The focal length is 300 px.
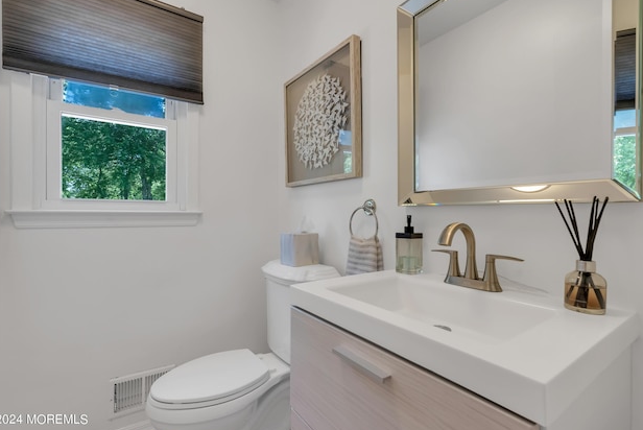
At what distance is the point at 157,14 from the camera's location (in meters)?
1.50

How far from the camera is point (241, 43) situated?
5.81 feet

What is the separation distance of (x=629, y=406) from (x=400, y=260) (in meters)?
0.60

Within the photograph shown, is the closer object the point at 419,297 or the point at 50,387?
the point at 419,297

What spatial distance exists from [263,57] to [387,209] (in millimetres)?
1307

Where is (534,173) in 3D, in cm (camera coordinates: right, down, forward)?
(55, -11, 79)

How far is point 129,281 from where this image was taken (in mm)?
1459

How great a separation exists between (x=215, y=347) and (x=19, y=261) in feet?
3.14

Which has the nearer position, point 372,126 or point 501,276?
point 501,276

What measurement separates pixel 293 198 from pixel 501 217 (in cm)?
113

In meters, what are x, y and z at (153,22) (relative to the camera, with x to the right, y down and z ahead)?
(-0.83, -0.95, 1.49)

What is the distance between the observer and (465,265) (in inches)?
37.0

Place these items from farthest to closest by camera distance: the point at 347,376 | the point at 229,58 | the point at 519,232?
the point at 229,58, the point at 519,232, the point at 347,376

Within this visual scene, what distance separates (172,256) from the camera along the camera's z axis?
1565mm

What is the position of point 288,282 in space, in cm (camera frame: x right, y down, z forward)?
(-14, 30, 133)

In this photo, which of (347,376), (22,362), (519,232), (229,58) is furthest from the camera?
(229,58)

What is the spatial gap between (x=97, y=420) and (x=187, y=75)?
1.70 m

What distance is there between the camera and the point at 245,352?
4.57ft

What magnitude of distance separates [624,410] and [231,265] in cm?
159

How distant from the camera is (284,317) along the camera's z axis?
137 cm

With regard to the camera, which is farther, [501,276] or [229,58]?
[229,58]

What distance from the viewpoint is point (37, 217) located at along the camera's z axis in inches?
49.6

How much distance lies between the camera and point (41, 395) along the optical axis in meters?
1.28
